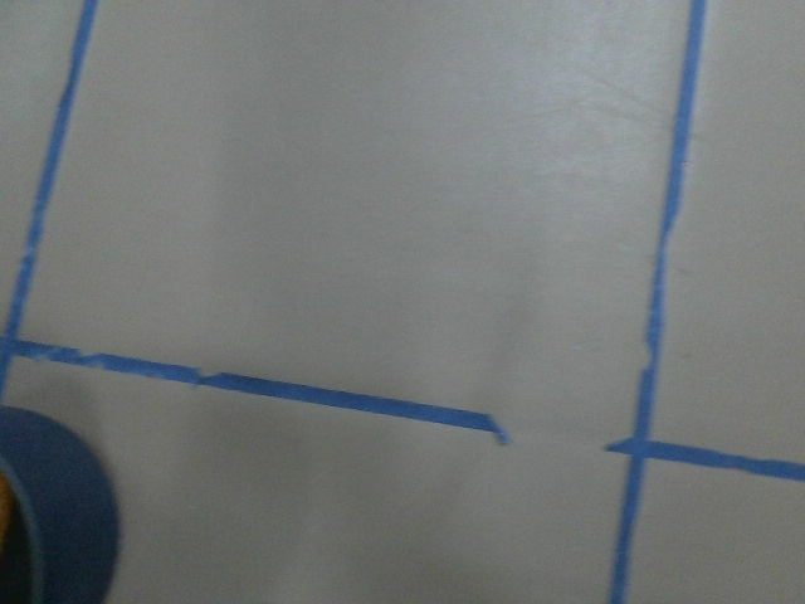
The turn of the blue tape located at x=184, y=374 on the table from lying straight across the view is 10°.
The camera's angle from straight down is 7°.
